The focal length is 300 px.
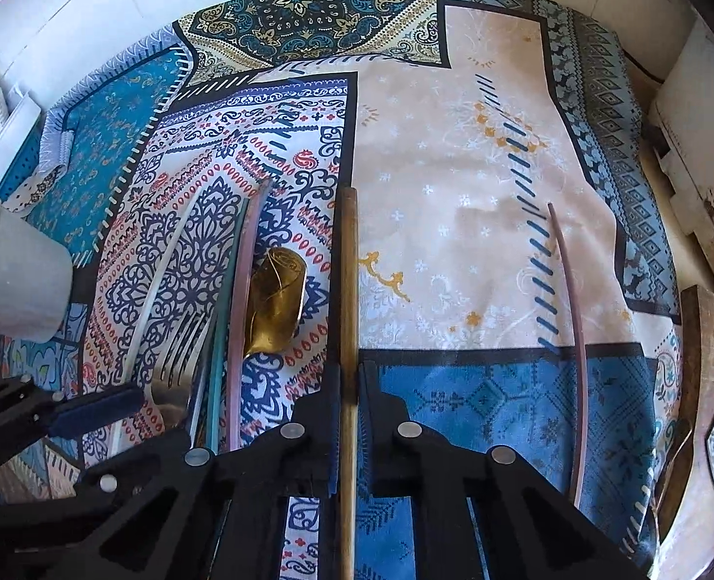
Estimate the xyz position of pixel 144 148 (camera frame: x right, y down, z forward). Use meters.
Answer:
(-0.172, -0.117, 0.182)

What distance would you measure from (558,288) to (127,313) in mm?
240

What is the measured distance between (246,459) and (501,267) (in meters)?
0.132

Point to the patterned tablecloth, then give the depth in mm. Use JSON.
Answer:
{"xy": [450, 178], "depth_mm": 151}

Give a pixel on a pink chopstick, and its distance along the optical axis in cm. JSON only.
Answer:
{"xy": [241, 316], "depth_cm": 12.7}

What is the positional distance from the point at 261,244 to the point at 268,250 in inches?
0.63

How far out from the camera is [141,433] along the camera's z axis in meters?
0.121

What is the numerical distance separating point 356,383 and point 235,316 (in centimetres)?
6.1

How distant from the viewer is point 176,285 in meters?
0.144

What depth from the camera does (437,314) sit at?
13.1 cm

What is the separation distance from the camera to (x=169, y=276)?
0.146 metres

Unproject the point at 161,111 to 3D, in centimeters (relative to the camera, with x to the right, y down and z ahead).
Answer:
(-17.4, -16.3, 19.6)

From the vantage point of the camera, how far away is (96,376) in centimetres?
13.2

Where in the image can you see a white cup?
(14, 277)

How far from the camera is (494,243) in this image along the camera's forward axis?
0.456 ft

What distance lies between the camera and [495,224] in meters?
0.142

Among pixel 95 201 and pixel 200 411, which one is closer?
pixel 200 411

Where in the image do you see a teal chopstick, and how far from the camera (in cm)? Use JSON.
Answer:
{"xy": [217, 365], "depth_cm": 12.2}

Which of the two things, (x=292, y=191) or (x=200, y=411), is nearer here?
(x=200, y=411)

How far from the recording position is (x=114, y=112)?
0.704 feet

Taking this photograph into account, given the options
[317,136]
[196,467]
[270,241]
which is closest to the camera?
[196,467]

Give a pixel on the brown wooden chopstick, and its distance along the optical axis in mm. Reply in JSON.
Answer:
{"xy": [348, 287], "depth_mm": 129}

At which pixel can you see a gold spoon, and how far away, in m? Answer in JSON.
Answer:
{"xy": [273, 306], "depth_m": 0.127}
